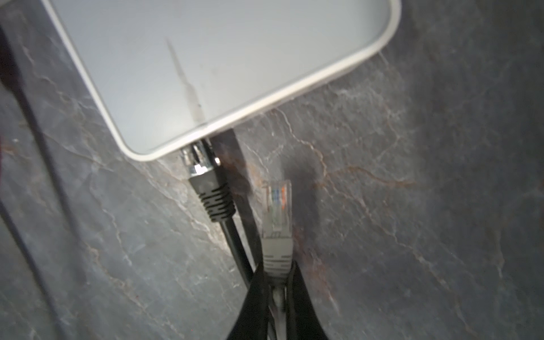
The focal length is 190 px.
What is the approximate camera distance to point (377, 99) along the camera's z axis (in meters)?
0.080

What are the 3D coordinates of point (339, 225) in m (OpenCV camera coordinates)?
(0.032, 0.028, 0.094)

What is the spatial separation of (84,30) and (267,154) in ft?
0.263

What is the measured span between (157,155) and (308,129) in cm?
6.3

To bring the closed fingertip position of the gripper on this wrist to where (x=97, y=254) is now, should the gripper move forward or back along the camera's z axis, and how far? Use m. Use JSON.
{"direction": "forward", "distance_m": 0.019}

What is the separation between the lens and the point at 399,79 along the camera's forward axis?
7.8 centimetres

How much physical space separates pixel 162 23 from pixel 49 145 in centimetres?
9.7

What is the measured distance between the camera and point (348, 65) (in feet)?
0.199

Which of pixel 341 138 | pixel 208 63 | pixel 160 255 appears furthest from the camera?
pixel 160 255

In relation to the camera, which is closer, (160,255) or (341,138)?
(341,138)

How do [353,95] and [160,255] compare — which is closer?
[353,95]

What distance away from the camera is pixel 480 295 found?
94mm

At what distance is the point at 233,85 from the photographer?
0.213 feet

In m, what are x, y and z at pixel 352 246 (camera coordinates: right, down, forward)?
(0.039, 0.039, 0.095)

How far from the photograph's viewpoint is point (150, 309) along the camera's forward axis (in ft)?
0.389

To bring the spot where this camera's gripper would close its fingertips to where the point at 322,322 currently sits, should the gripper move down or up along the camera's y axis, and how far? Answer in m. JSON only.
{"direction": "down", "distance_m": 0.033}

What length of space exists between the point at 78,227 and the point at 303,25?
0.153 m

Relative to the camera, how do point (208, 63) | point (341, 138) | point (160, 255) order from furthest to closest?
point (160, 255)
point (341, 138)
point (208, 63)

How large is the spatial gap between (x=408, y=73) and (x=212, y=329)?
0.535 feet

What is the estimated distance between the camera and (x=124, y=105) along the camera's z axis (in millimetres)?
73

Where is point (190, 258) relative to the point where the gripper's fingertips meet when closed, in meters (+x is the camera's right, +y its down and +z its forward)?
(-0.046, 0.000, 0.013)

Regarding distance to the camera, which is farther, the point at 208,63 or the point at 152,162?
the point at 152,162

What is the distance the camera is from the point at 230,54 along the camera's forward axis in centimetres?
6.3

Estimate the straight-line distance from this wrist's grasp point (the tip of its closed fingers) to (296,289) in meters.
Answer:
0.026

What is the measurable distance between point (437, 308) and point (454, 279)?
0.018 m

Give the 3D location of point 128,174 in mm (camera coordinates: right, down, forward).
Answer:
(-77, 5, 100)

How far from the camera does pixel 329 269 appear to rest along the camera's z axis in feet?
0.326
